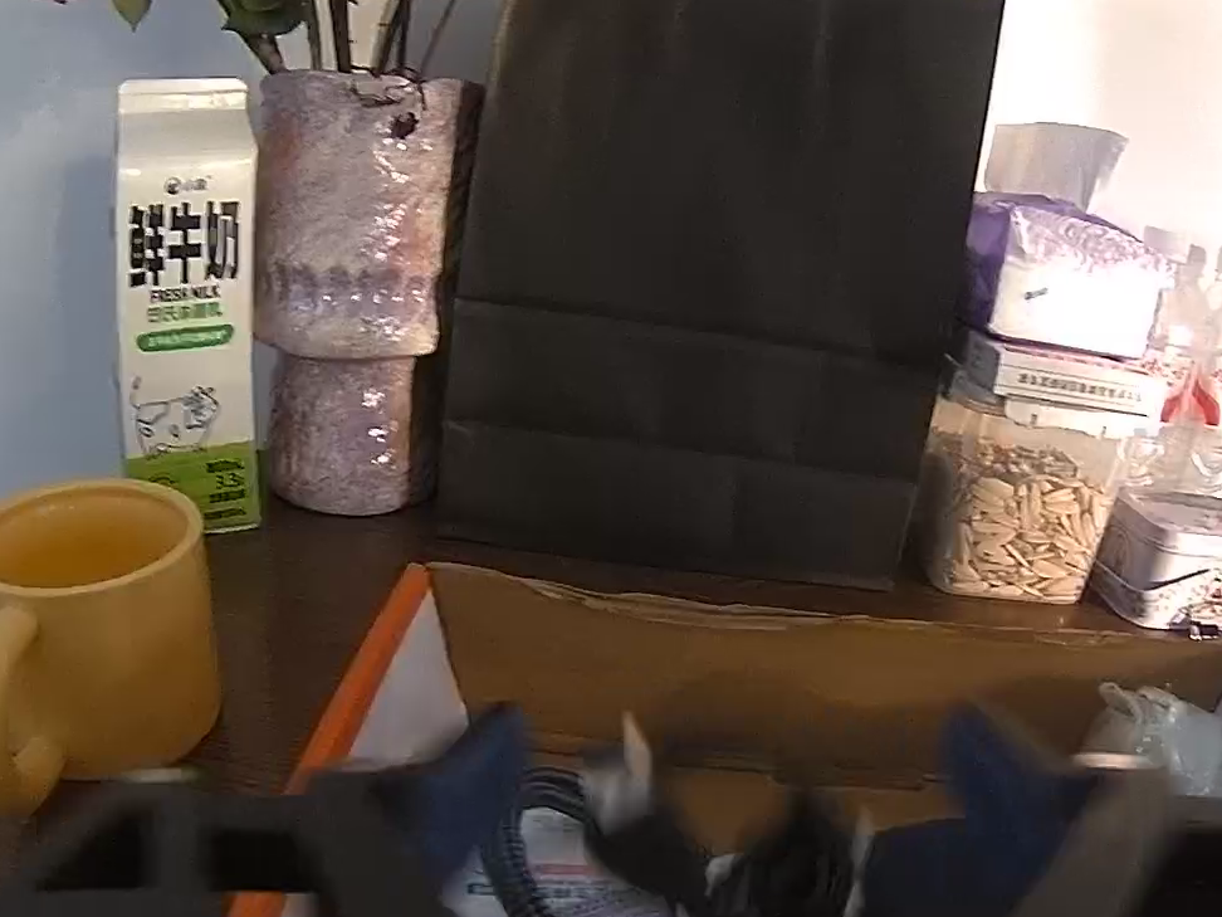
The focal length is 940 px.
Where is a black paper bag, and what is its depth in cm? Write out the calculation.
Pixel: (719, 250)
Opposite edges: (463, 229), (963, 296)
Size in the image = sqrt((963 - 463)^2 + (296 - 229)^2) = 504 px
Real size ≈ 25.5 cm
Depth = focal length * real size / size in the image = 940 * 25.5 / 504 = 47.6 cm
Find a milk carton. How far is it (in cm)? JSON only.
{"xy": [186, 301], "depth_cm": 39.3}
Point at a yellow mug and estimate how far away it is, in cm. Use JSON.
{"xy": [91, 628], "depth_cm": 24.0}
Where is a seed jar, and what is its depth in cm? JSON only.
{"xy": [1020, 515], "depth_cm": 50.5}
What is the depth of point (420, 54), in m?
0.484
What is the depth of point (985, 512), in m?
0.504
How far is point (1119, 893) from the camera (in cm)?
7.1
